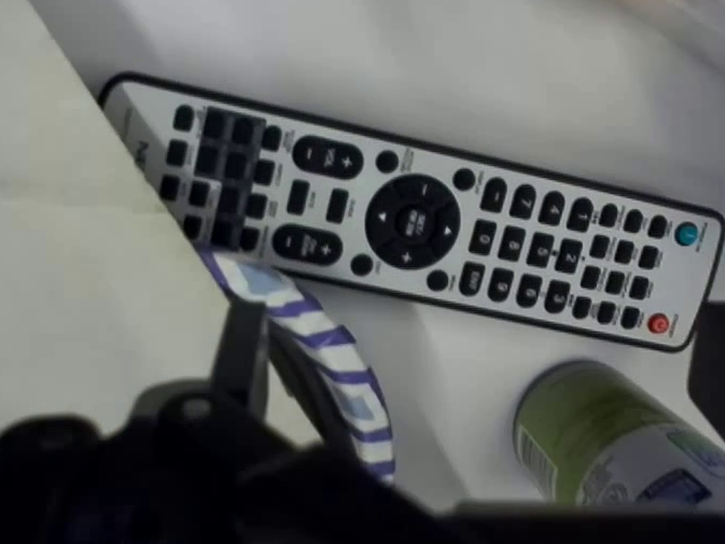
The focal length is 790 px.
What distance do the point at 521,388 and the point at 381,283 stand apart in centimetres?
7.3

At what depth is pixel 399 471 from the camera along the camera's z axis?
0.939 feet

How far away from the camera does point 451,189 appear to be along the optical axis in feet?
0.818

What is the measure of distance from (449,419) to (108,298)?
0.130 metres

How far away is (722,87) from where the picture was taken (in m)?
0.281

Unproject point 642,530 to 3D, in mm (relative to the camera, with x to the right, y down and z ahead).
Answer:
(33, 30, 96)

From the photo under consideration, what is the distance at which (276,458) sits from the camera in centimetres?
9.8

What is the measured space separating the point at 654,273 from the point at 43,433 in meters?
0.216

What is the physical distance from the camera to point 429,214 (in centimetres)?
25.0

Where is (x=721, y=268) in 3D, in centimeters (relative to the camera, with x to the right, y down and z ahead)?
(13.1, -0.1, 29.6)

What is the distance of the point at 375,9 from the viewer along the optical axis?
25.1 centimetres

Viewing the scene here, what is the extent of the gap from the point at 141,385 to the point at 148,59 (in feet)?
0.329

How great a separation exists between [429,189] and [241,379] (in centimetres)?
13.4

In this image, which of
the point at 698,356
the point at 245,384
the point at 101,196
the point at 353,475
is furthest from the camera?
the point at 101,196

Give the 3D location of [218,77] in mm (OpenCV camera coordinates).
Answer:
(-46, -62, 247)

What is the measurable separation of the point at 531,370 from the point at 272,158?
0.123m

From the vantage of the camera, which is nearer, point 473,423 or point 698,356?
point 698,356

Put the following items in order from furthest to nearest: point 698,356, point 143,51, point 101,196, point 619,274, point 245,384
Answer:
point 619,274 → point 143,51 → point 101,196 → point 698,356 → point 245,384

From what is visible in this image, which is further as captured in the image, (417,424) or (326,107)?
(417,424)

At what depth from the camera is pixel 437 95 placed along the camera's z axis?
0.262 meters

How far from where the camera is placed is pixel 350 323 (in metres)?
0.268

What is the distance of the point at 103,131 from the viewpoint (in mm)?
213

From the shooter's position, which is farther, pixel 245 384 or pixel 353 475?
pixel 245 384
